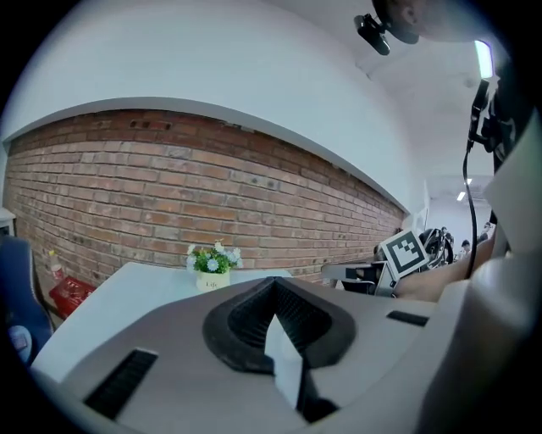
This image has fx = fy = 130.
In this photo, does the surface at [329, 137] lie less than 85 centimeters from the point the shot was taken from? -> yes
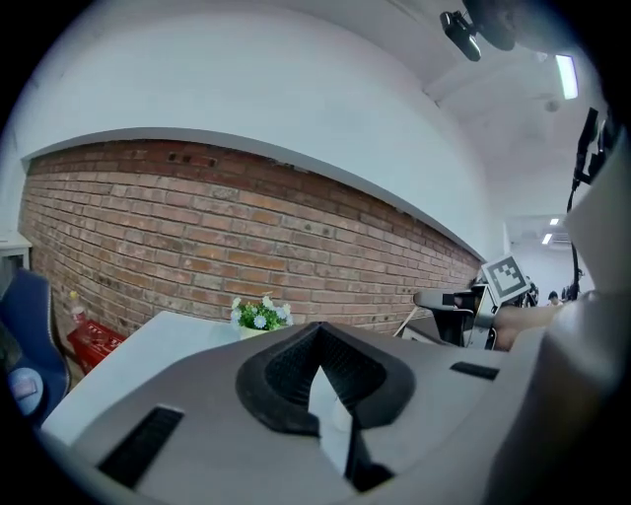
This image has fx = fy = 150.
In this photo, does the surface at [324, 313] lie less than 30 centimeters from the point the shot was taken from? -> no
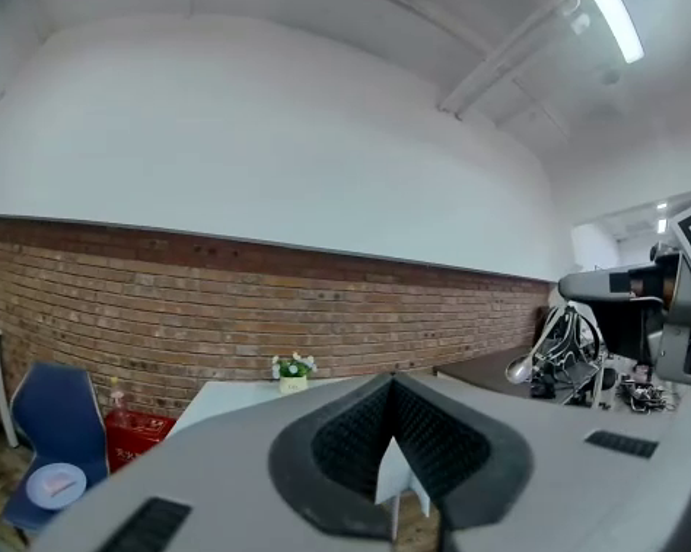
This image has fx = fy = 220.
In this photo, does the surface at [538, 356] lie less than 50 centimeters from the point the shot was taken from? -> no
